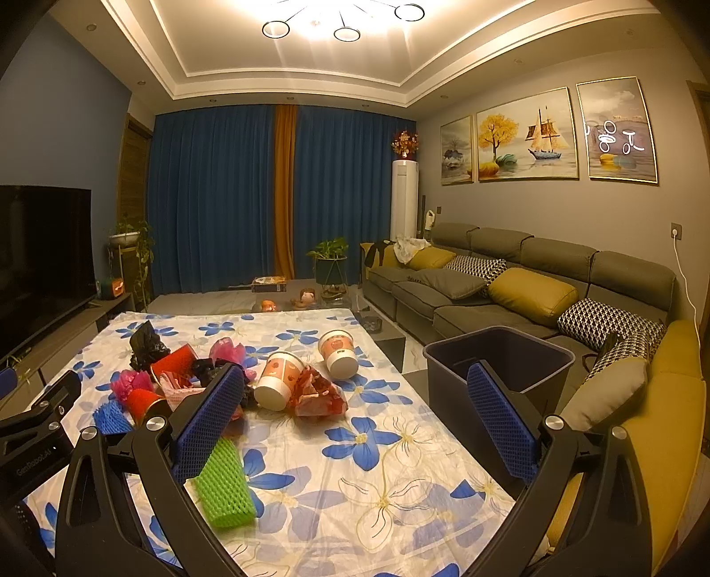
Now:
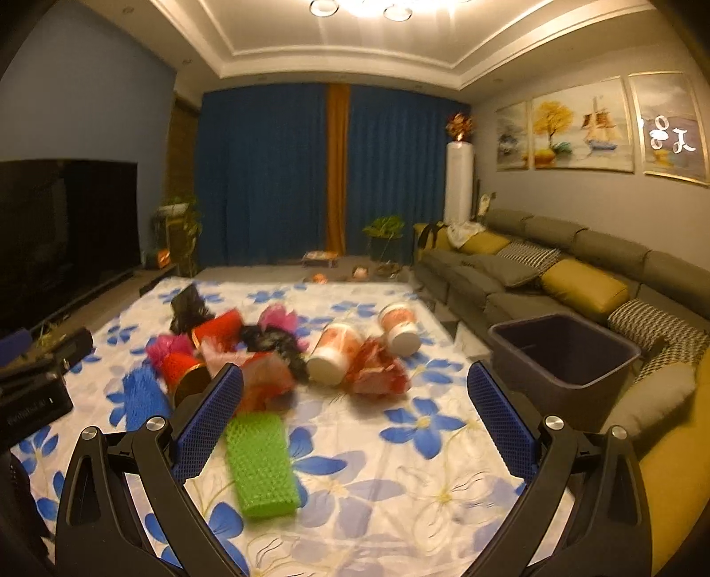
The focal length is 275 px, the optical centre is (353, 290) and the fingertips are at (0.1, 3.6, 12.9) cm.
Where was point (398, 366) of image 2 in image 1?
[335, 390]
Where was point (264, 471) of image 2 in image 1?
[223, 487]
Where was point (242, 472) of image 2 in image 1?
[205, 489]
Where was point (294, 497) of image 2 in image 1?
[250, 507]
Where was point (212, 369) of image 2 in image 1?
[172, 403]
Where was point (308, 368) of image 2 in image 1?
[255, 396]
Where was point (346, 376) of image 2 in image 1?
[289, 401]
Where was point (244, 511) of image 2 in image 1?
[211, 522]
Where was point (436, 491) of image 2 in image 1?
[375, 498]
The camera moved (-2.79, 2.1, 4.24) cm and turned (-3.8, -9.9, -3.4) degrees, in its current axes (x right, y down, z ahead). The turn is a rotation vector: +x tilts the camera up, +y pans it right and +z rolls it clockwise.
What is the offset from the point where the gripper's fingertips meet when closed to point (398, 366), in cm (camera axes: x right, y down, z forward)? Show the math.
Match in image 1: (335, 390)
Lens distortion: too large to triangulate
Depth by eye: about 35.6 cm
Right of the camera: about 6.0 cm
Down from the camera: about 10.3 cm
Offset = (right, down, depth) - fingertips = (6.0, 10.3, 35.6) - (0.1, 3.6, 12.9) = (5.9, 6.7, 22.7) cm
Is that point where the fingertips would close? no
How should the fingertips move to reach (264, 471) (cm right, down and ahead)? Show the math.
Match in image 1: (223, 487)
Lens distortion: too large to triangulate
Depth by eye: about 21.2 cm
Right of the camera: about -8.5 cm
Down from the camera: about 17.5 cm
Offset = (right, down, depth) - fingertips = (-8.5, 17.5, 21.2) - (0.1, 3.6, 12.9) = (-8.6, 13.9, 8.3) cm
Is that point where the fingertips would close? no
